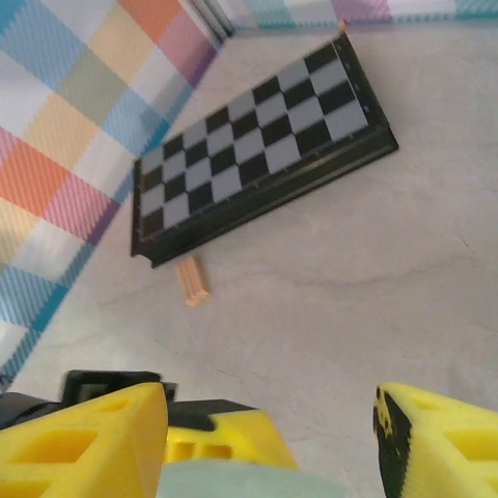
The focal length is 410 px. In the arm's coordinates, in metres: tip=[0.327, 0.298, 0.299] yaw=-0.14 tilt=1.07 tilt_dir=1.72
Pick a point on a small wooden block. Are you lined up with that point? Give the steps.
Small wooden block: at (190, 275)
Spot straight below the gripper: (444, 464)
Error right in the image ≈ -0.248 m
Error up in the image ≈ 0.217 m
Image right, in the arm's axes = (cos(yaw), sin(yaw)) = (cos(-0.14), sin(-0.14)) = (0.990, -0.140)
Image up, in the arm's axes = (-sin(yaw), cos(yaw)) = (0.140, 0.990)
Move = error right × image right + error up × image up = -0.248 × (0.990, -0.140) + 0.217 × (0.140, 0.990) = (-0.215, 0.250) m
Goal = tip + move = (0.327, 0.298) + (-0.215, 0.250) = (0.112, 0.548) m
Length of the move = √((-0.215)² + 0.250²) = 0.330 m
Lined up (within 0.02 m)? 0.330 ≥ 0.02, so no
